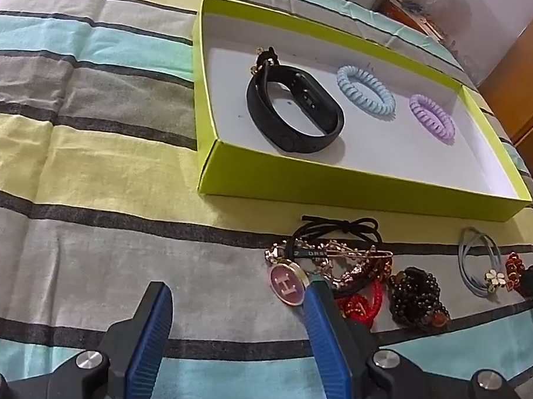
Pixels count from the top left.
From the viewpoint of this photo, the striped cloth at (21,206) is 13.0 cm away.
The camera's distance to the black wristband comes out to 21.7 cm.
The black wristband measures 6.1 cm across.
The direct distance between the striped cloth at (21,206) and the black wristband at (311,97) works out to 17.4 cm.
